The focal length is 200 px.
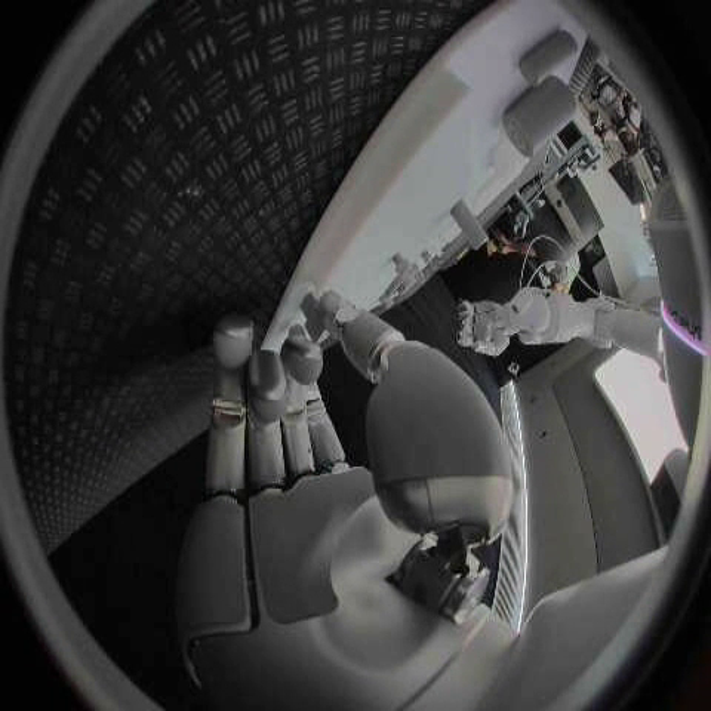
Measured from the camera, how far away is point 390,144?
0.062 m

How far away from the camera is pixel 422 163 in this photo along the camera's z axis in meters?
0.068

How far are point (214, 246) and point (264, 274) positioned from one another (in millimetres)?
35

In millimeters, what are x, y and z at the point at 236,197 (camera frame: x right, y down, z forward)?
(-38, -42, 52)

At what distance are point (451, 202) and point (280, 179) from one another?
133 mm

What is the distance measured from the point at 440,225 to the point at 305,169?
15.3cm

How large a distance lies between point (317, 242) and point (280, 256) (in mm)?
20

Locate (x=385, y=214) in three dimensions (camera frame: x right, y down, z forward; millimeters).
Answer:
(17, -54, 85)

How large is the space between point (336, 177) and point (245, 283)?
0.059 metres

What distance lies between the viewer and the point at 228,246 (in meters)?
0.066

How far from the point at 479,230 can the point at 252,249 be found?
6.62 inches

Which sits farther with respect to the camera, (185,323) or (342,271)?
(342,271)

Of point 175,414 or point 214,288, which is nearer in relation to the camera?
point 214,288

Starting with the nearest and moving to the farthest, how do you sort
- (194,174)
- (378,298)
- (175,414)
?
(194,174), (175,414), (378,298)

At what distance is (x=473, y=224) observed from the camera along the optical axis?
13.5 cm

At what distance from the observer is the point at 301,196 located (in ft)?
0.236

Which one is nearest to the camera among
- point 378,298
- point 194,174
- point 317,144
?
point 194,174

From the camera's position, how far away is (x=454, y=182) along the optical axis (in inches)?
4.05

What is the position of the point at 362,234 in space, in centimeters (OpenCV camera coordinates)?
(0.6, -4.5, 8.7)

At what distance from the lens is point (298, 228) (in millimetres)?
87

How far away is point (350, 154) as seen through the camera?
69mm

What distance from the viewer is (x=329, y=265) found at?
9.7cm

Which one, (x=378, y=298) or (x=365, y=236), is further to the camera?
(x=378, y=298)
